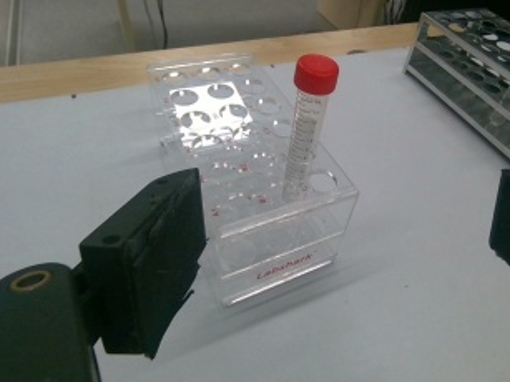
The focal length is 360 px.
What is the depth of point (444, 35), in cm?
38.5
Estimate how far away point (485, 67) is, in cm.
38.6
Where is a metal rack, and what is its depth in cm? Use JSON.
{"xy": [470, 50], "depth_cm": 35.4}
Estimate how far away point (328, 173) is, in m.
0.203
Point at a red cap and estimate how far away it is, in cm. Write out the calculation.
Pixel: (316, 67)
Edges: (296, 71), (336, 77)
Span in pixels = √((336 − 296)² + (77 − 71)²) = 40 px
Physical span ≈ 1.9 cm
Depth = focal length × physical span ÷ span in pixels = 360 × 1.9 ÷ 40 = 17.1 cm
